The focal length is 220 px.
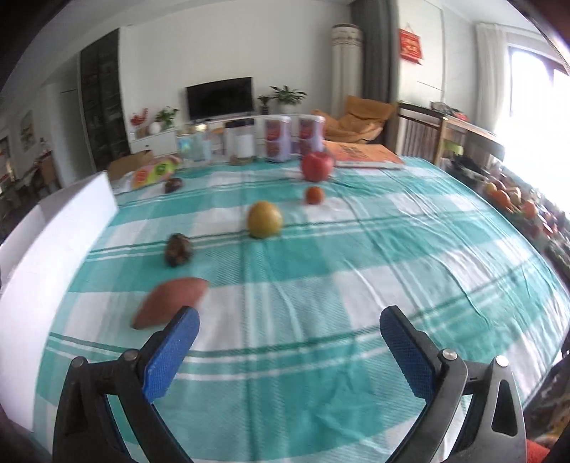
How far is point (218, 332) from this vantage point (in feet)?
0.599

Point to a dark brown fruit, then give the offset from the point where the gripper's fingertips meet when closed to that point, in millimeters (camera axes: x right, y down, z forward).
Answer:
(178,249), offset (-135, -31, 112)

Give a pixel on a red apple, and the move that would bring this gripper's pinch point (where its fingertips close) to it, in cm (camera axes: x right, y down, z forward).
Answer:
(317, 165), offset (5.4, -19.1, 27.6)

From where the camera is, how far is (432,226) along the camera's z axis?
312mm

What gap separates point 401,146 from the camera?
2.034 m

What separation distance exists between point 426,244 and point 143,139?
3.209 meters

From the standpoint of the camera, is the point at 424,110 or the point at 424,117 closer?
the point at 424,110

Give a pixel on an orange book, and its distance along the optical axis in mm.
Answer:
[363, 155], 524 mm

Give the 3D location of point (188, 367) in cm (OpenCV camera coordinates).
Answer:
(-8.6, 10.5, 15.3)

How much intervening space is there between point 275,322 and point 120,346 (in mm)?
169

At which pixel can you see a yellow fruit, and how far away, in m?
(264,218), 0.270 m

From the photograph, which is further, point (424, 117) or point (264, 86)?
point (264, 86)

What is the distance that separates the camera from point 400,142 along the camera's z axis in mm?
2009

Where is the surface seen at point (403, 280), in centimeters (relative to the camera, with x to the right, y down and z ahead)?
(13.3, 4.2, 22.8)

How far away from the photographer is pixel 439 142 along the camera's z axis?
4.705 feet

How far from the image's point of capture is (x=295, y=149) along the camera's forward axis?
559 mm

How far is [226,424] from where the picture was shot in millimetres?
117

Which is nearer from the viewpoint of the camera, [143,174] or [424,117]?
[143,174]

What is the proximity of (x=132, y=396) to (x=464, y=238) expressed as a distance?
1.409ft

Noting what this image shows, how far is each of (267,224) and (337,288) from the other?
116 mm

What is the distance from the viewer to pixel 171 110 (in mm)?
2191

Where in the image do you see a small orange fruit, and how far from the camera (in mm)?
(313, 194), 353 mm
